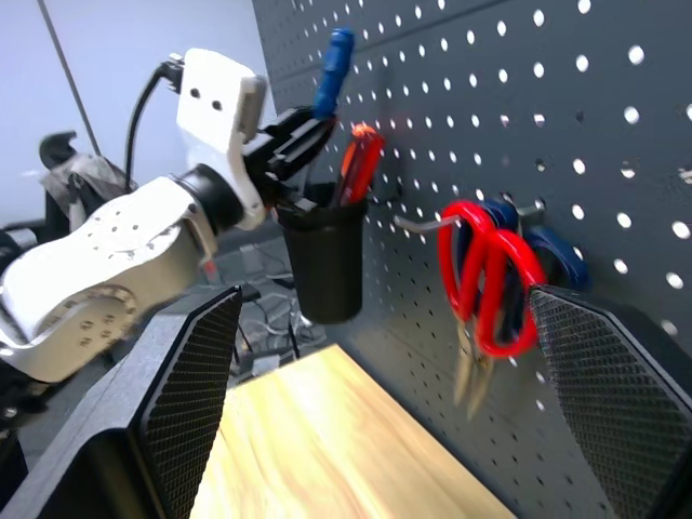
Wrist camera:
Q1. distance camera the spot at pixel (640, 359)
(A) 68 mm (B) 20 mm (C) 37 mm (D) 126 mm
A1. (A)

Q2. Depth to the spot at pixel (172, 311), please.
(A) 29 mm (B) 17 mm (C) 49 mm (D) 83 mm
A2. (D)

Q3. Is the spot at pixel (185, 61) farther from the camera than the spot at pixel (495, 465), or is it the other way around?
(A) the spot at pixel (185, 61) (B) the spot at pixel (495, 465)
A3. (B)

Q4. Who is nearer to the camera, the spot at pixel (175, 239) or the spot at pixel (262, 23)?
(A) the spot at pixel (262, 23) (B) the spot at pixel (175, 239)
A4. (B)

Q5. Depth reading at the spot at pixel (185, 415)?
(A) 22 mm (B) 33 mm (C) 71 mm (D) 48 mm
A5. (C)

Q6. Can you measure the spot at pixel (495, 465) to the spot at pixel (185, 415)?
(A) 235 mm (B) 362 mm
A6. (B)

